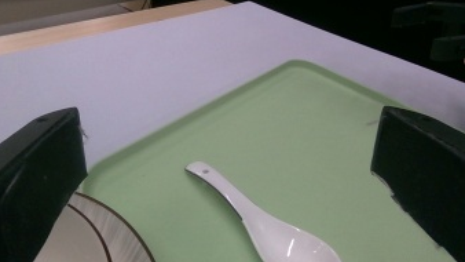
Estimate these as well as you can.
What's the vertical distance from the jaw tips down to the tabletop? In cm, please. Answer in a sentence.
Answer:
The tool tip's height over the tabletop is 12.9 cm.
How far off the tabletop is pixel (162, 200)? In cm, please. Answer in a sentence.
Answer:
Pixel (162, 200) is 0.0 cm above the tabletop.
